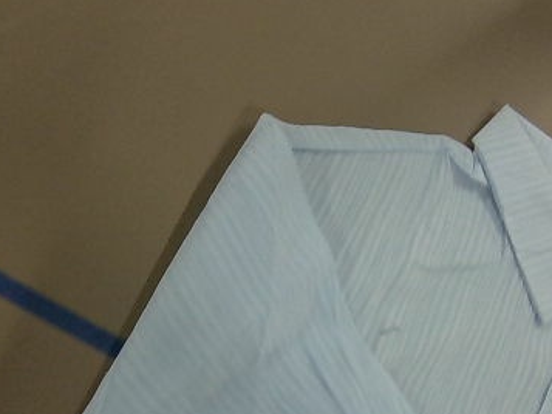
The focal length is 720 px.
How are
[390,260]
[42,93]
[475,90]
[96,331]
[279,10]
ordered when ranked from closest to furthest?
1. [96,331]
2. [42,93]
3. [390,260]
4. [279,10]
5. [475,90]

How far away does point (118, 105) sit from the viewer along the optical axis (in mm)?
382

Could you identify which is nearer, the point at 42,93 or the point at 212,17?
the point at 42,93

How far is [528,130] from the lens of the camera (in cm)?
47.6

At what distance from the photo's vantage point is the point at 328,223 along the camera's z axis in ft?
1.326

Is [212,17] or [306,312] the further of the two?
[212,17]

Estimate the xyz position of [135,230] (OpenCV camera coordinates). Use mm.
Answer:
(-71, 12, 364)

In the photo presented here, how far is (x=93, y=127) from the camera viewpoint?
373mm

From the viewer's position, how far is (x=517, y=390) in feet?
1.360

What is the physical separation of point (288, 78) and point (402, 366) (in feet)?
0.583

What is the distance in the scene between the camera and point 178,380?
1.133ft

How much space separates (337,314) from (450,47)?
20.1 cm

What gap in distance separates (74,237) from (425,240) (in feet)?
0.658

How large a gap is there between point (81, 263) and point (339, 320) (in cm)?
13.9

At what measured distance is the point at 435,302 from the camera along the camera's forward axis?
16.24 inches

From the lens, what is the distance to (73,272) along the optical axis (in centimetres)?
34.7

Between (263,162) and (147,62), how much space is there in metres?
0.082

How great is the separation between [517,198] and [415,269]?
0.095 meters

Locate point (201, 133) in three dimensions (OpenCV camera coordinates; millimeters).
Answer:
(-40, -39, 394)

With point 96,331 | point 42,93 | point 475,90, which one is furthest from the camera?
point 475,90

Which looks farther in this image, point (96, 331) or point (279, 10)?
point (279, 10)

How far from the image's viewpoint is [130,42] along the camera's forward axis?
39.6 cm

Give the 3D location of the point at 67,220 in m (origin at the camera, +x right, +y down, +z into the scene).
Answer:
(-0.102, 0.007, 0.353)
